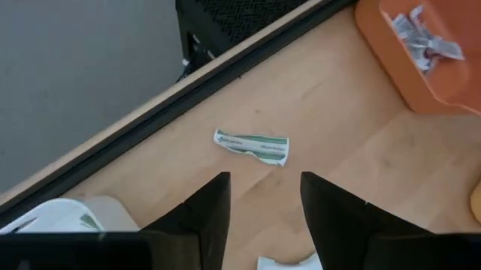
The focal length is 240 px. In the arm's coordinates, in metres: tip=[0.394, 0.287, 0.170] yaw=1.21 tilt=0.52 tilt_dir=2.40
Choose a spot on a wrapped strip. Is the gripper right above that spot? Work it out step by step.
Wrapped strip: at (252, 146)
Spot straight below the gripper: (220, 174)
Error right in the picture ~ 0.034 m
Error up in the picture ~ 0.031 m
Picture right, in the arm's axes = (cos(yaw), sin(yaw)) = (cos(1.21), sin(1.21)) = (0.353, 0.936)
Picture up, in the arm's axes = (-sin(yaw), cos(yaw)) = (-0.936, 0.353)
Move = error right * picture right + error up * picture up = 0.034 * (0.353, 0.936) + 0.031 * (-0.936, 0.353) = (-0.017, 0.043) m
Target = tip + move = (0.394, 0.287) + (-0.017, 0.043) = (0.377, 0.330) m
Length of the move = sqrt((-0.017)**2 + 0.043**2) = 0.046 m
Lined up (within 0.02 m)? 0.046 >= 0.02, so no
